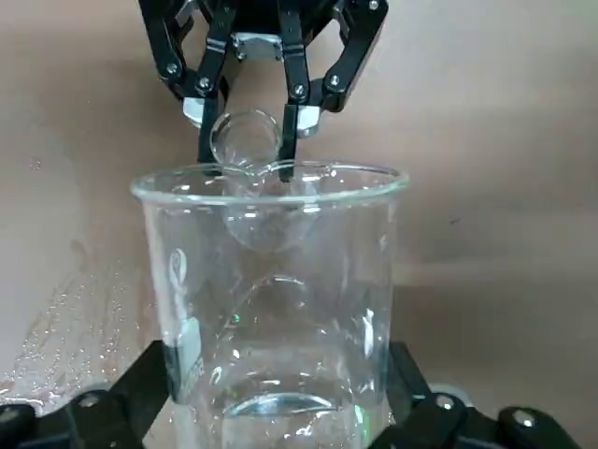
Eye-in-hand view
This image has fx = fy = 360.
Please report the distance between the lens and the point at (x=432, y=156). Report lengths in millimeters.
355 mm
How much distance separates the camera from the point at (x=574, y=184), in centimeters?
36 cm
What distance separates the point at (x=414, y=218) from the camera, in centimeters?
35 cm
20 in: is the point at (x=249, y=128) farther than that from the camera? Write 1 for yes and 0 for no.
0
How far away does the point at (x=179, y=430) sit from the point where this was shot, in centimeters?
17 cm
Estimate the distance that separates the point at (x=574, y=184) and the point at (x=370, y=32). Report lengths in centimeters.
30 cm
